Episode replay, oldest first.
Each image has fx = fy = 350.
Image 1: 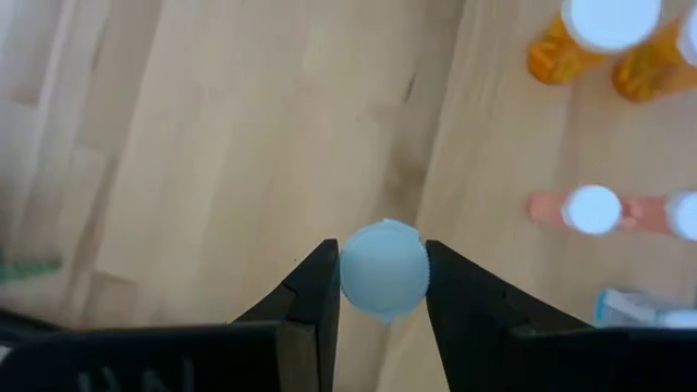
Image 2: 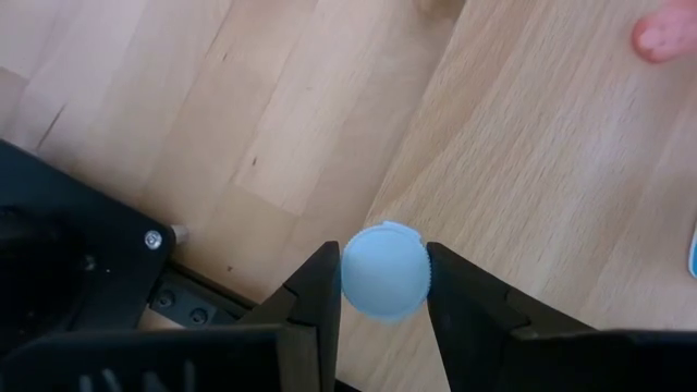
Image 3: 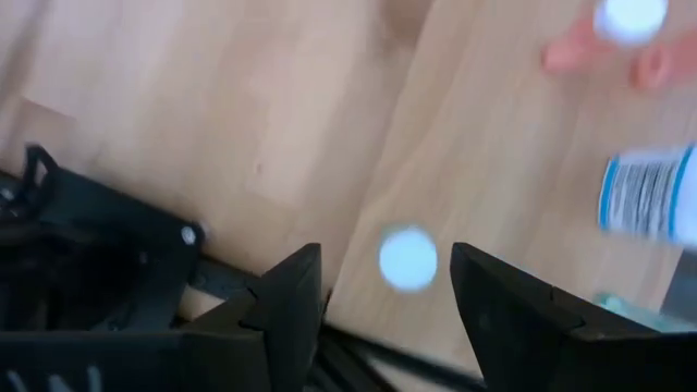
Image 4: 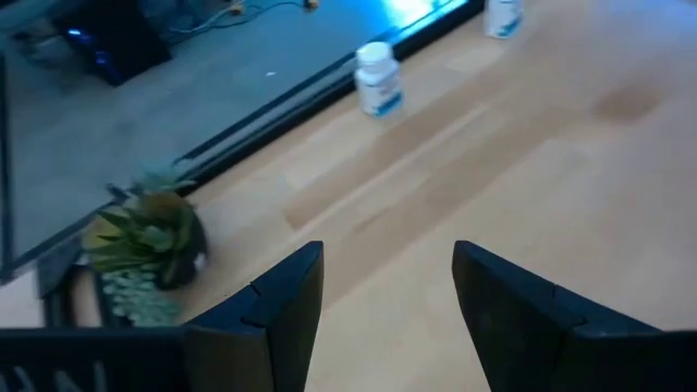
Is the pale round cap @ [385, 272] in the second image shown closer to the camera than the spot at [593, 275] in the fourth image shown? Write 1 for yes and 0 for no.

1

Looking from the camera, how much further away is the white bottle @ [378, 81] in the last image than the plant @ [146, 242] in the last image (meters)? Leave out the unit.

0.126

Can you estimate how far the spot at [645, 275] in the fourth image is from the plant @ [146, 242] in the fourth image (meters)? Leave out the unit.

0.425

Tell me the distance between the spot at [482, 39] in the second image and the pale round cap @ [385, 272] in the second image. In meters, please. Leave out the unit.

0.121

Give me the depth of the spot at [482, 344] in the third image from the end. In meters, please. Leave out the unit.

0.065

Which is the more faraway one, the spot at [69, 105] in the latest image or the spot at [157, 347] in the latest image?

spot at [69, 105] in the latest image

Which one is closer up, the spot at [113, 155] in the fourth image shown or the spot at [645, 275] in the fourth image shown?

spot at [645, 275] in the fourth image shown

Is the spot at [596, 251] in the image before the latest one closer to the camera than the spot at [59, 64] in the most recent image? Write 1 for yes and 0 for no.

1

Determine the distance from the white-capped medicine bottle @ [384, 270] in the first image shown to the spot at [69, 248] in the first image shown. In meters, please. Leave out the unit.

0.352

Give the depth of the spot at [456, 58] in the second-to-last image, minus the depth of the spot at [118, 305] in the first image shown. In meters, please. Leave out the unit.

-0.102

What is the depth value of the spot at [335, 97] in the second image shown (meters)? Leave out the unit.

0.208

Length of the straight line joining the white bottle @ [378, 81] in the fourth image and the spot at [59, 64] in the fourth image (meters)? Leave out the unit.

3.412

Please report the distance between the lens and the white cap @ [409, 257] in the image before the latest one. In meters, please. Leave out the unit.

0.216

